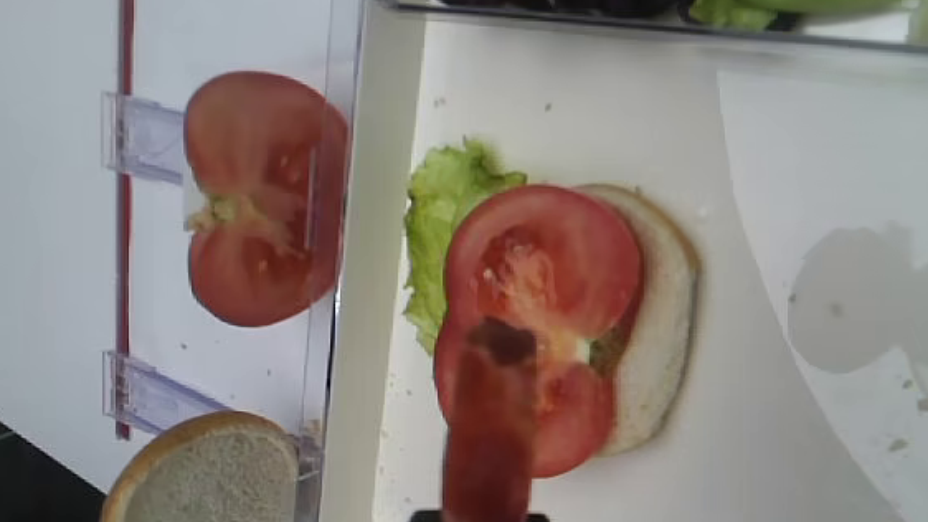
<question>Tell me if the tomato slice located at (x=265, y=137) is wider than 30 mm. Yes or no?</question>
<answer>yes</answer>
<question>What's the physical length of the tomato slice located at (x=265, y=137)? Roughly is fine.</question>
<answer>That's around 92 mm.</answer>
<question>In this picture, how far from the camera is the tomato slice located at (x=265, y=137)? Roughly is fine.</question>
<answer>It's roughly 293 mm from the lens.</answer>
